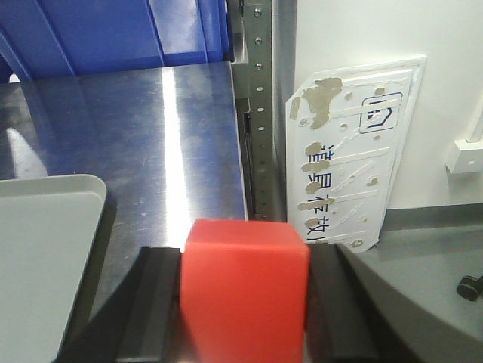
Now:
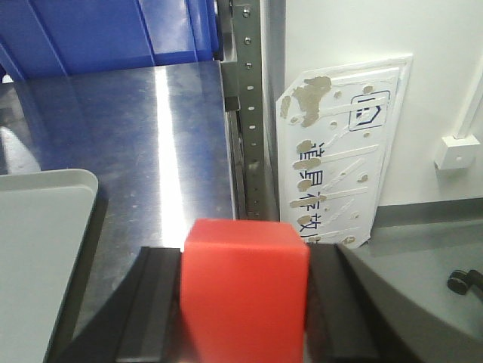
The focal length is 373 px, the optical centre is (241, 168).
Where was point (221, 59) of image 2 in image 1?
[232, 60]
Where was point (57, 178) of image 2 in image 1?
[64, 183]
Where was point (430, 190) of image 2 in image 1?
[441, 194]
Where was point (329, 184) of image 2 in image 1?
[338, 186]
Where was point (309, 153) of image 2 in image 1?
[318, 156]
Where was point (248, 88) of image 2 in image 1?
[258, 89]
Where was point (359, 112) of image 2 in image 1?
[370, 114]
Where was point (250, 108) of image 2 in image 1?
[260, 109]
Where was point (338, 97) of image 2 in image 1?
[349, 99]
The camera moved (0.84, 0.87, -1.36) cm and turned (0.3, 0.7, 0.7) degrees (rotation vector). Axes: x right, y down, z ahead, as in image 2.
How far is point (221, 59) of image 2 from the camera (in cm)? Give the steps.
Same point in image 1: (232, 60)
Lens distortion: small
With the camera's turn undone = (232, 60) rotated by (-0.3, -0.7, -0.7) degrees = (226, 62)
Shift in x = 226 − 221 = 5 px, too small to triangulate
Depth ≈ 59.6 cm
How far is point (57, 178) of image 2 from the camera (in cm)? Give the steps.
Same point in image 1: (64, 183)
Lens distortion: small
With the camera's turn undone = (64, 183) rotated by (-0.3, -0.7, -0.7) degrees = (59, 187)
Shift in y = 187 − 178 = 9 px, too small to triangulate
Depth ≈ 36.8 cm
